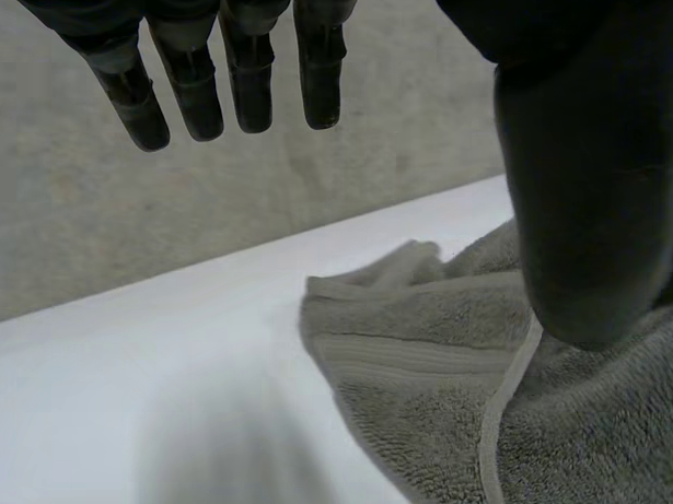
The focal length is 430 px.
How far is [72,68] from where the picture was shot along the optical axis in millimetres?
540

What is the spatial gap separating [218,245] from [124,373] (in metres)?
0.288

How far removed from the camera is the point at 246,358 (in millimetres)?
401

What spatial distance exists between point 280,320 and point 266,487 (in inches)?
7.74

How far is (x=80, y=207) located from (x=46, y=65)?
17.9 cm

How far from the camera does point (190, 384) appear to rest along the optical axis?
377mm

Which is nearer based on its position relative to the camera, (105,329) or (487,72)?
(105,329)

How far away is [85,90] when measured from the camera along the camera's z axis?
0.551 m

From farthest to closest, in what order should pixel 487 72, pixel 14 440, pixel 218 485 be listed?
pixel 487 72 > pixel 14 440 > pixel 218 485

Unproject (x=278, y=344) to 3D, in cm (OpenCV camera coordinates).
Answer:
(-5.6, 9.0, 41.5)

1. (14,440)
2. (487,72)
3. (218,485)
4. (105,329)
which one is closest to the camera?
(218,485)

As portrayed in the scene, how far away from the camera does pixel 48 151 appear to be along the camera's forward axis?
55.1 centimetres

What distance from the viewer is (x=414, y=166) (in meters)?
0.765

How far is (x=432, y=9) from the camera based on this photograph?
0.706 metres

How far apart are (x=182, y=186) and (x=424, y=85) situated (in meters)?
0.432

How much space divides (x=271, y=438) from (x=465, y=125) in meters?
0.663

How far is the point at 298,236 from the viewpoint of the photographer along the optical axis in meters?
0.698

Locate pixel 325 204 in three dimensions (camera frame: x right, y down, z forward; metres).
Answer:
(-0.018, -0.078, 0.718)

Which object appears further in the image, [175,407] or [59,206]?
[59,206]

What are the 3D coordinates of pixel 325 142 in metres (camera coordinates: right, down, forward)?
(-0.018, -0.176, 0.692)

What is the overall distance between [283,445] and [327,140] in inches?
19.77

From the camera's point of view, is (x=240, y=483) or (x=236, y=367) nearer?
(x=240, y=483)

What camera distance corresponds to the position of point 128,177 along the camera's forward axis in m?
0.594
